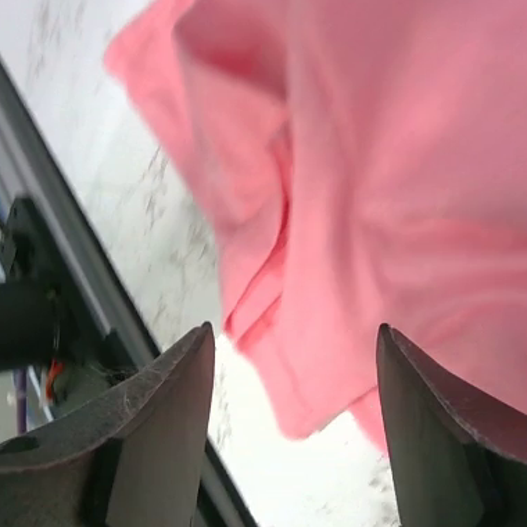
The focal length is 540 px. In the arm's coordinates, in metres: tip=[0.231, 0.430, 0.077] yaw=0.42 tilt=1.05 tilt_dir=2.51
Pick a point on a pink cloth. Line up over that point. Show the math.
Pink cloth: pixel (416, 132)
Going straight down, the gripper lands at: (406, 320)
Offset right in the picture: about 0.012 m
Offset up in the picture: about 0.063 m
Picture right, in the arm's axes = (cos(yaw), sin(yaw)) = (cos(0.42), sin(0.42)) = (0.913, 0.408)
Picture up, in the arm's axes = (-sin(yaw), cos(yaw)) = (-0.408, 0.913)
Move = offset right * picture right + offset up * picture up = 0.012 * (0.913, 0.408) + 0.063 * (-0.408, 0.913) = (-0.015, 0.062) m
Target = tip + move = (0.231, 0.430) + (-0.015, 0.062) = (0.216, 0.492) m
Distance to move = sqrt((-0.015)^2 + 0.062^2) = 0.064 m
Lined up before moving (within 0.02 m)? 0.064 >= 0.02, so no
